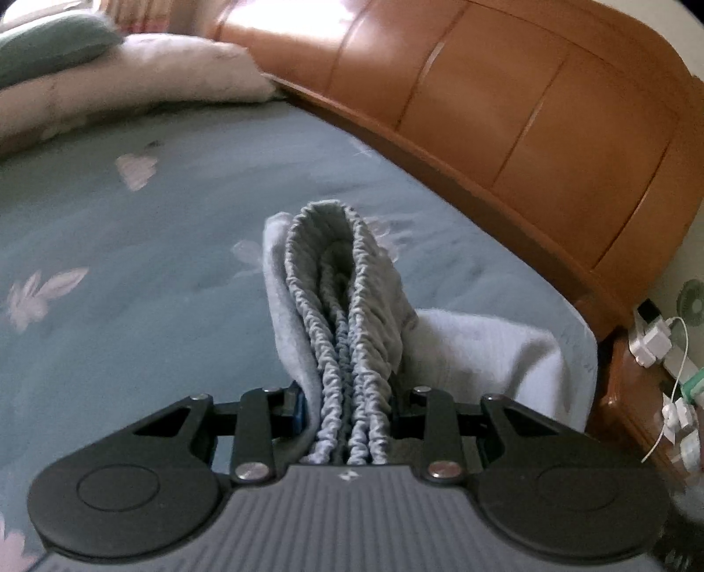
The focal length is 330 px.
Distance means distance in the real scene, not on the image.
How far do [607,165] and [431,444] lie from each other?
610mm

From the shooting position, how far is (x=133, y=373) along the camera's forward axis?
228 millimetres

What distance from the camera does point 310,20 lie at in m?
0.701

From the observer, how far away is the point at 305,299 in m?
0.125

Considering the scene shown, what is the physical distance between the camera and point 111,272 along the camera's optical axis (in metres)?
0.285

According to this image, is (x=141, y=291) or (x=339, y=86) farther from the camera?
(x=339, y=86)

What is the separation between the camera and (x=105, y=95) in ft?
1.477

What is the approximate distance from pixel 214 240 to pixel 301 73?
709 millimetres

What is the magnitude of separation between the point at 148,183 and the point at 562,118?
702 mm

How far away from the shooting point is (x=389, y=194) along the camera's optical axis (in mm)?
566

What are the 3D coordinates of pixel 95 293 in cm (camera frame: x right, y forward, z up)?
(-25.7, 26.1, 0.4)

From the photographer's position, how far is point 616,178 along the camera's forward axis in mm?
405

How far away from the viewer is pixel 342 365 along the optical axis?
11.3cm

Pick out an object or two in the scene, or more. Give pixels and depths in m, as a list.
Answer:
- wooden headboard [506, 115]: 0.504 m
- blue floral bedspread [132, 264]: 0.301 m

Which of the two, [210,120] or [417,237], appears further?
[210,120]

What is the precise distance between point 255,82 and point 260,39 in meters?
0.345

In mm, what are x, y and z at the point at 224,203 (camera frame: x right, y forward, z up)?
(-171, 418, 130)

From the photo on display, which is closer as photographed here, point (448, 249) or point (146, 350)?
point (146, 350)
